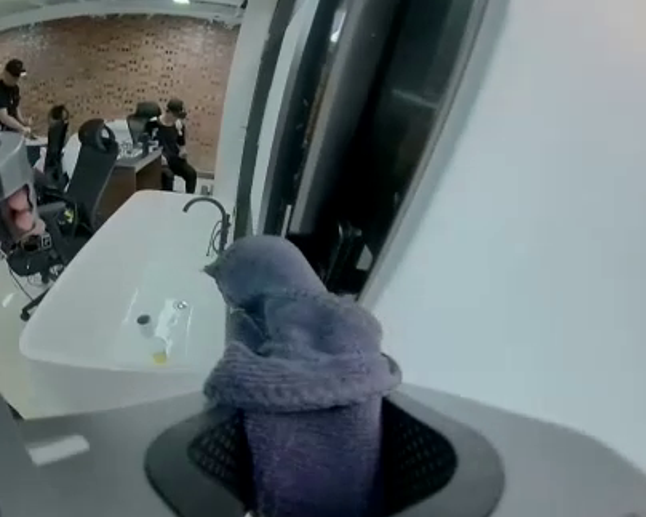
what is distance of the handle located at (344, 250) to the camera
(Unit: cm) about 18.0 centimetres
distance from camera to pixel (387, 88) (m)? about 0.139 metres
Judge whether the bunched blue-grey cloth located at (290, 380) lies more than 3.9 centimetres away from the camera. yes
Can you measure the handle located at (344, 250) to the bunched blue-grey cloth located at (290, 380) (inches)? about 4.7 inches
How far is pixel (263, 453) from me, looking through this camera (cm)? about 7.2 centimetres
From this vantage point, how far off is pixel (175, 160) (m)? about 2.240 metres
